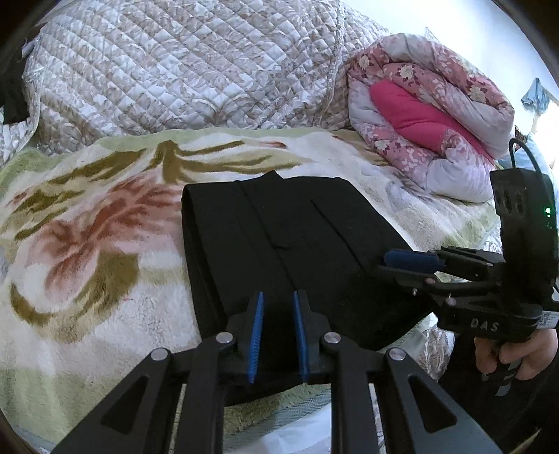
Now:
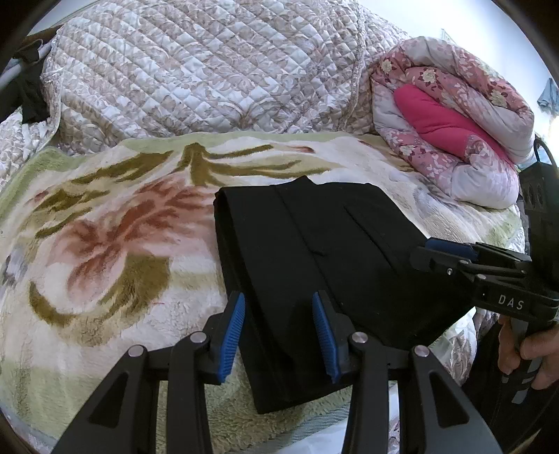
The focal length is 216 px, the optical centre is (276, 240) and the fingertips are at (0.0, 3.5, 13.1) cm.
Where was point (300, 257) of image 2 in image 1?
[262, 251]
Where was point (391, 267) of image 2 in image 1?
[358, 262]
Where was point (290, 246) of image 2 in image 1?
[252, 240]
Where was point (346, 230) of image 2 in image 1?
[311, 224]
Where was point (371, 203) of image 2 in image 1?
[340, 197]
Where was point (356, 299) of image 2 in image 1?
[319, 292]
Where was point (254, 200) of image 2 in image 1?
[218, 196]
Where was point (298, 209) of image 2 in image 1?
[263, 203]
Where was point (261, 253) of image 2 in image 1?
[223, 247]
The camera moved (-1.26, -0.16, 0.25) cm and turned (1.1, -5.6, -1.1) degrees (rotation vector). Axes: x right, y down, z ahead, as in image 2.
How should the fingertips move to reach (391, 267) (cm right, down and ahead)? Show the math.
Same point in image 1: (358, 262)
Lens distortion: too large to triangulate
Depth by eye: about 15.6 cm
Right of the camera: about 9.4 cm
Down from the camera: about 2.2 cm
Offset = (right, down, depth) - fingertips = (9.4, 2.2, 15.6) - (0.0, 3.5, 13.1) = (9.4, -1.3, 2.5) cm
Would closing now pinch that exact spot? no
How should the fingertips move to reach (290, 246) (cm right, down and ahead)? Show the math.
Same point in image 1: (252, 240)
Lens distortion: small
Corrected for the turn = (252, 240) rotated by (-1.1, 5.6, 1.1) degrees = (273, 244)
Disparity in x = 273 - 290 = -17 px
Pixels from centre = 273 - 276 = -3 px
Depth = (focal length * move right - pixels from centre * move ahead) / disparity = (216 * (-1.26) - (-3) * 0.25) / (-17) = (-272.16 - (-0.75)) / (-17) = -271.41 / (-17) = 16.0 cm
Right of the camera = (x - centre x) * depth / focal length = (290 - 276) * 16.0 / 216 = 1.0 cm
Down from the camera = (y - centre y) * depth / focal length = (246 - 240) * 16.0 / 216 = 0.4 cm
Offset = (right, down, depth) - fingertips = (1.0, 0.4, 16.0) - (0.0, 3.5, 13.1) = (1.0, -3.1, 2.9) cm
Would closing now pinch that exact spot? no
